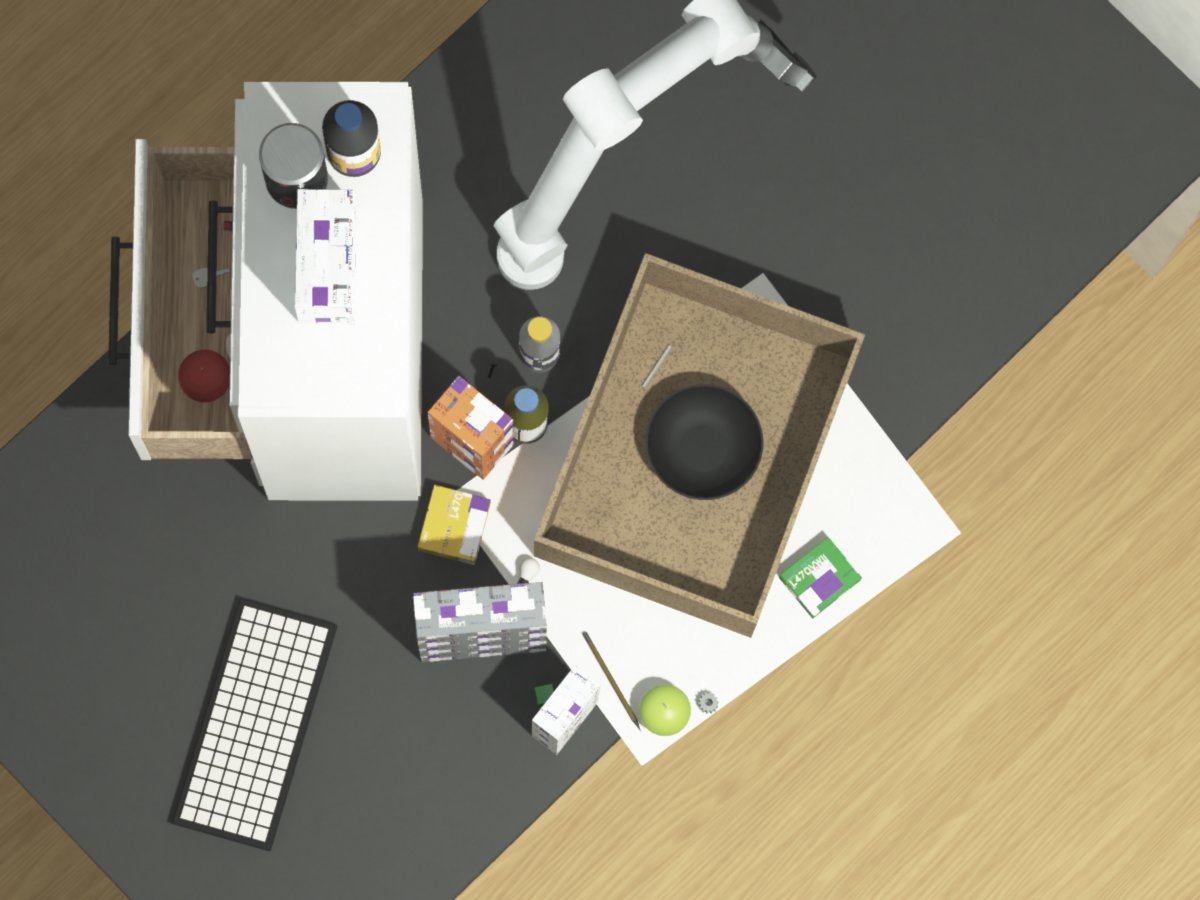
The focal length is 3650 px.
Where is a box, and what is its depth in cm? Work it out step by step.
Position in the image: (454, 525)
Endpoints: (445, 557), (462, 492)
Size in the image = √((462 − 445)² + (557 − 492)²) = 67 px
True size ≈ 8.7 cm
Depth = focal length × true size / size in the image = 3650 × 8.7 / 67 = 474.0 cm
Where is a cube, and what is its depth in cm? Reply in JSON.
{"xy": [543, 694], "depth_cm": 465.3}
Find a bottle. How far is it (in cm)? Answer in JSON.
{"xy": [539, 344], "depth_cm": 465.2}
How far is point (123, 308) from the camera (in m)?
5.550
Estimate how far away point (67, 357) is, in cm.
553.3
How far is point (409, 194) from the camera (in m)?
4.278
